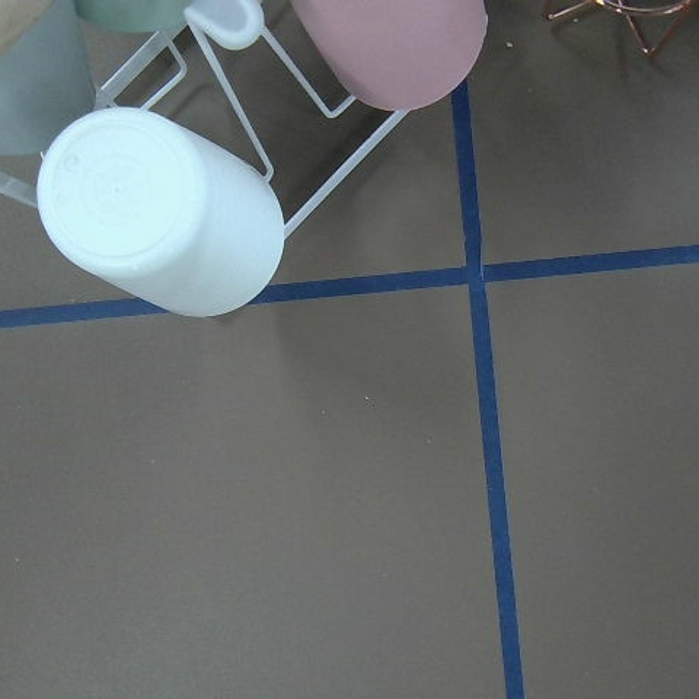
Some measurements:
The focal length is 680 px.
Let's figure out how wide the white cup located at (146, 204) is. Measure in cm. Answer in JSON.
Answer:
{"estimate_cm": 6.0}
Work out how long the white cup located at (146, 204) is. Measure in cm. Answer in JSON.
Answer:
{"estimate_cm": 9.7}
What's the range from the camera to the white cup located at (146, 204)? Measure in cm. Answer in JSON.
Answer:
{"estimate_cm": 22.5}
